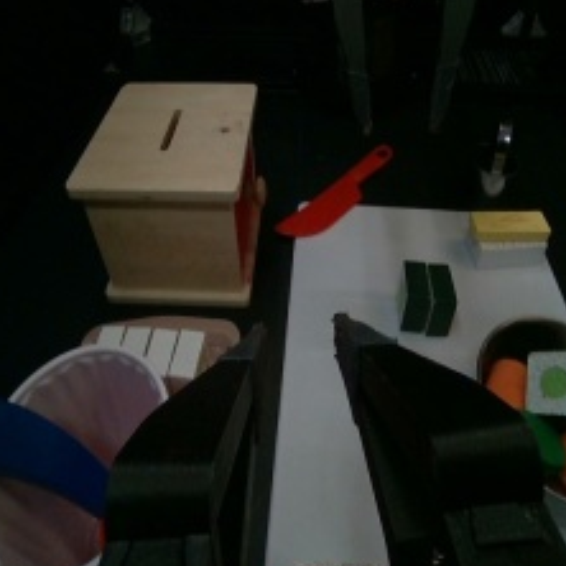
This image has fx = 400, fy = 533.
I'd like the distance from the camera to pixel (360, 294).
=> about 38.3 cm
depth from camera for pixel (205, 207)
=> about 32.8 cm
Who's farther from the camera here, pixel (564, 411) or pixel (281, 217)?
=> pixel (281, 217)
